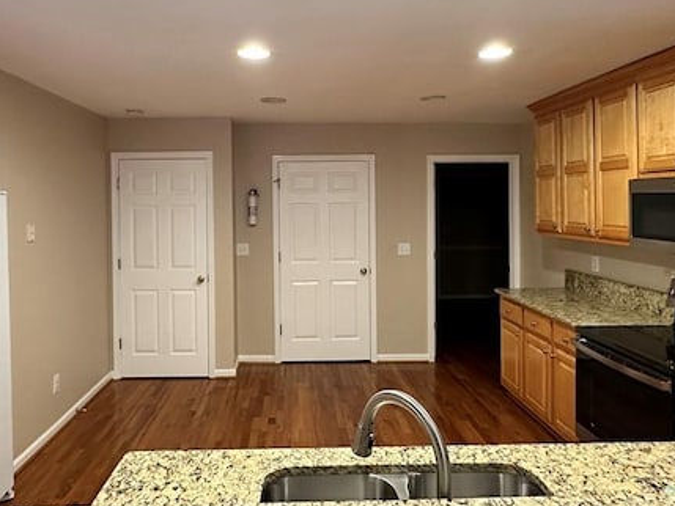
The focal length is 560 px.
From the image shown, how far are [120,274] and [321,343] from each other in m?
2.05

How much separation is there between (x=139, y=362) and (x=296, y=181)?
224cm

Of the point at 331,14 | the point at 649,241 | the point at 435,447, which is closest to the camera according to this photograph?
the point at 435,447

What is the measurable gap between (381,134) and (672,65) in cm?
290

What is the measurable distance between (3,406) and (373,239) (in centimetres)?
354

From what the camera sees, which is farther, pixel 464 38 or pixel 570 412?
pixel 570 412

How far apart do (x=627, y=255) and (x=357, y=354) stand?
264 cm

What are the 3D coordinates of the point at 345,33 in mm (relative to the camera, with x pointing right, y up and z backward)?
(34, 993, -2472)

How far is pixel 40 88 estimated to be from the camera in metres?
3.50

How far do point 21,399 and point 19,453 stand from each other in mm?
319

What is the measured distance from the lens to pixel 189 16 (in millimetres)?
2174

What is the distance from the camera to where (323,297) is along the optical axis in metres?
5.61

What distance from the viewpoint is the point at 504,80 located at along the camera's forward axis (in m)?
3.59

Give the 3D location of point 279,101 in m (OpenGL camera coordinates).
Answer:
(-0.44, 1.14, -4.11)

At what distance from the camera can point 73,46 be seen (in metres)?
2.54

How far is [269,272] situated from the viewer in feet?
18.1

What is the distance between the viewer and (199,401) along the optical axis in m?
4.60

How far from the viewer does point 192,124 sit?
16.2ft

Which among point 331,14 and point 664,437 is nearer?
point 331,14

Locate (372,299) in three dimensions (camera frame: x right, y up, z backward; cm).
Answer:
(33, -45, -564)

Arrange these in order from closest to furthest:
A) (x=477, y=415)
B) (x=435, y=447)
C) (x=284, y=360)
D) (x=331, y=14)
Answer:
(x=435, y=447) < (x=331, y=14) < (x=477, y=415) < (x=284, y=360)

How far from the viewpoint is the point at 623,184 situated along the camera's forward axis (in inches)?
134

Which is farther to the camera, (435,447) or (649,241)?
(649,241)
